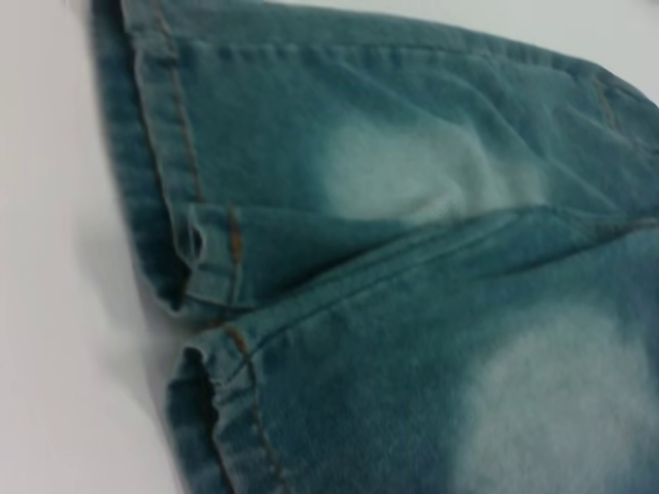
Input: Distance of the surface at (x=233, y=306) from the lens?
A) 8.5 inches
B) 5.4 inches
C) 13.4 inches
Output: A
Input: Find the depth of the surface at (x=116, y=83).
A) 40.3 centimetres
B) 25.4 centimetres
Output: B
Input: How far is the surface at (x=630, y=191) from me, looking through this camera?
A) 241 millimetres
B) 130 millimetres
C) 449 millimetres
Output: C
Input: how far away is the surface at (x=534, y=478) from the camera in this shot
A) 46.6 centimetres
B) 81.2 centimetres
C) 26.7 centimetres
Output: C
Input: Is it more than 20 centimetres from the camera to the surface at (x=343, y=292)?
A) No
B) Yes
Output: B
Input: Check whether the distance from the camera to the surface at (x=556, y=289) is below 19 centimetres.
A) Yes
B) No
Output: B
